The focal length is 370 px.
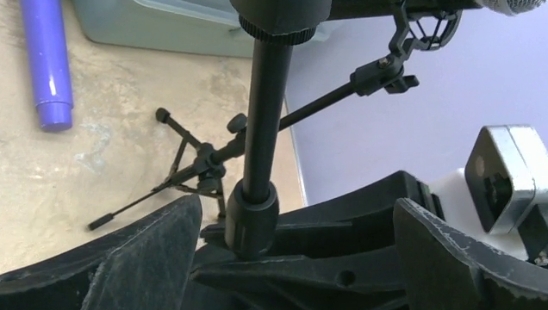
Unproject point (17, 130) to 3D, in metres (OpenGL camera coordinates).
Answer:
(-0.233, 0.023, -0.364)

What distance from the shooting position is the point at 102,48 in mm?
458

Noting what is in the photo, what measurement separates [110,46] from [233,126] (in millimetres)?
224

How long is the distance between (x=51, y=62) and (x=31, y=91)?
0.036 meters

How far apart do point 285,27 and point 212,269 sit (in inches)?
5.63

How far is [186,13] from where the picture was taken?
0.423m

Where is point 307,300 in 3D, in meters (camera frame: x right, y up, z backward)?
(0.018, -0.079, -0.202)

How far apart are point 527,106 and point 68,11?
59.9 cm

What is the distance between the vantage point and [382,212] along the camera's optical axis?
19.4 centimetres

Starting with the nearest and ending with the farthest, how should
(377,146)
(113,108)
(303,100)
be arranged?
1. (113,108)
2. (377,146)
3. (303,100)

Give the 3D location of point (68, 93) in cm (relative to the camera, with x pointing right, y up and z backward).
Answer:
(-19.8, 6.0, -38.2)

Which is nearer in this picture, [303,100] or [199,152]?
[199,152]

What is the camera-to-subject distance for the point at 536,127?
47.3 cm

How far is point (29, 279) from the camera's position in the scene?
74 millimetres

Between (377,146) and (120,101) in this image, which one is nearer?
(120,101)

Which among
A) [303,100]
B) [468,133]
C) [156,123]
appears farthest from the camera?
[303,100]

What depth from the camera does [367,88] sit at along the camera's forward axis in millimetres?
283

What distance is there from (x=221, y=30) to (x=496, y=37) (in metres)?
0.410

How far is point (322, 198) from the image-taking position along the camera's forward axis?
69.7 cm

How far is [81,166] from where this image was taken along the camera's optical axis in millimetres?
395

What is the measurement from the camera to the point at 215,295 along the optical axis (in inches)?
9.85

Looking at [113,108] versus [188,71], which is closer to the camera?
[113,108]
